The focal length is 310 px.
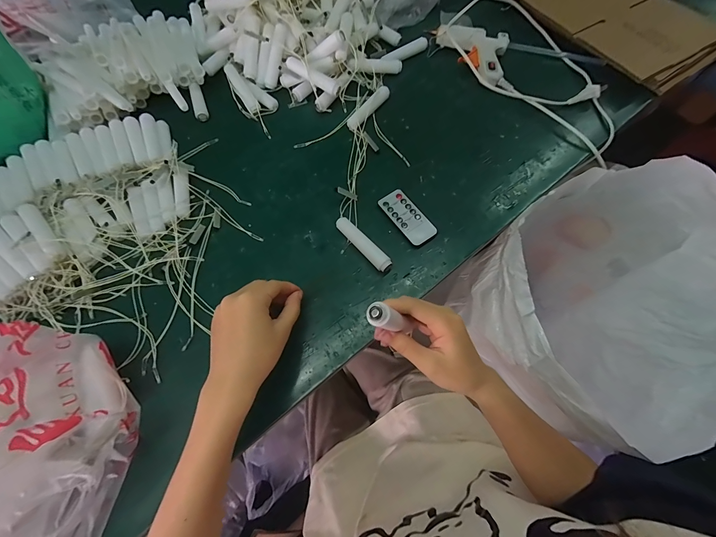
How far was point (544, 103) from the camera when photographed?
19.09 inches

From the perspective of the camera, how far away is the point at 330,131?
0.49 metres

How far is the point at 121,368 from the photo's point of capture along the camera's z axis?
35.3cm

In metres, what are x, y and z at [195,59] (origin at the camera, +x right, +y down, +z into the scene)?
(-0.264, -0.339, 0.511)

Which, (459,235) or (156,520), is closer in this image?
(156,520)

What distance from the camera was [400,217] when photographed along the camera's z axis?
41.4cm

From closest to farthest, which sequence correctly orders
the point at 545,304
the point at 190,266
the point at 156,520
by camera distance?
the point at 156,520 < the point at 190,266 < the point at 545,304

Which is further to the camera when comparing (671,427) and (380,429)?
(380,429)

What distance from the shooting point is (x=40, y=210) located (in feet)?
1.35

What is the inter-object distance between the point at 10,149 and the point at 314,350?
1.769ft

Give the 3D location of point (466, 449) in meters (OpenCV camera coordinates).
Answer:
(0.161, 0.267, 0.466)

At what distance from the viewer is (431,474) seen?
44.4cm

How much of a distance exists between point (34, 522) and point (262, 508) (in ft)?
2.41

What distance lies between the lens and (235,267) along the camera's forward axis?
39.8 centimetres

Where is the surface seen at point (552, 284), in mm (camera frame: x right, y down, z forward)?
(438, 36, 710)

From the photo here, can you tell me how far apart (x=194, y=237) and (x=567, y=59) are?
677mm

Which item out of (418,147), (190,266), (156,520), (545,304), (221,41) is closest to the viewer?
(156,520)

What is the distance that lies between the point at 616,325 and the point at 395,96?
518mm

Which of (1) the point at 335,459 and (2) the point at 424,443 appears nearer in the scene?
(2) the point at 424,443

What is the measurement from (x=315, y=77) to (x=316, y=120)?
0.06 m

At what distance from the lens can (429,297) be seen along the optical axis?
2.098 feet

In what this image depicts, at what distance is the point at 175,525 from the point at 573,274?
75.0 cm

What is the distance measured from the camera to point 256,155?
473mm
